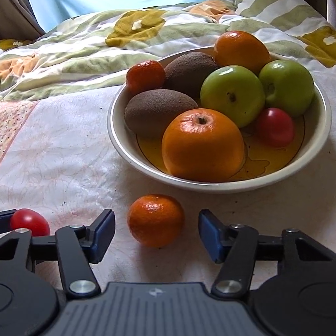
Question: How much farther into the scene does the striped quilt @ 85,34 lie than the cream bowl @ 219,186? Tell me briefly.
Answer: About 82.7 cm further away.

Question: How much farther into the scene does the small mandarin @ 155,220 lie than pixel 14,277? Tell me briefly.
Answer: About 9.9 cm further away.

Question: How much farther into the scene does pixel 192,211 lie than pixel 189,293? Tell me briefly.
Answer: About 12.5 cm further away.

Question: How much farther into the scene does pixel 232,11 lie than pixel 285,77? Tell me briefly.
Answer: About 72.3 cm further away.

